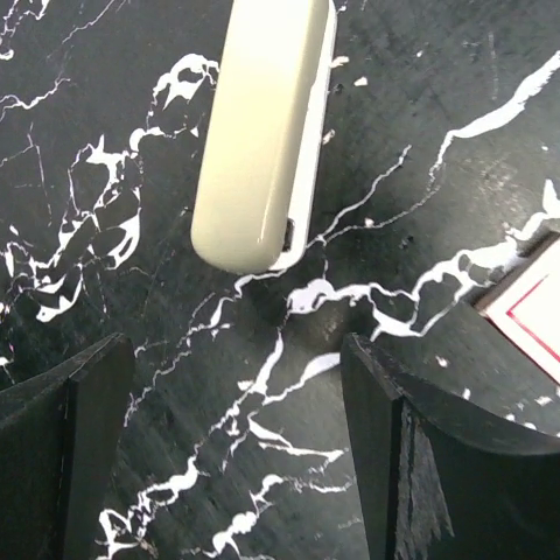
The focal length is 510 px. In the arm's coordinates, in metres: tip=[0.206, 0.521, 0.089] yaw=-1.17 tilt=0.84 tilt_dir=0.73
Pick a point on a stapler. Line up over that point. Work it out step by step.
Stapler: at (250, 224)
Spot straight below the gripper: (293, 313)
Error right in the image ≈ 0.001 m
Error up in the image ≈ 0.035 m
Image right, in the arm's axes = (cos(yaw), sin(yaw)) = (cos(-1.17), sin(-1.17)) = (0.390, -0.921)
Image up, in the arm's axes = (-sin(yaw), cos(yaw)) = (0.921, 0.390)
Move = error right × image right + error up × image up = 0.001 × (0.390, -0.921) + 0.035 × (0.921, 0.390) = (0.033, 0.013) m
Goal = tip + move = (0.206, 0.521) + (0.033, 0.013) = (0.239, 0.534) m
Distance to move = √(0.033² + 0.013²) = 0.035 m
Lined up before moving (within 0.02 m)? 0.035 ≥ 0.02, so no
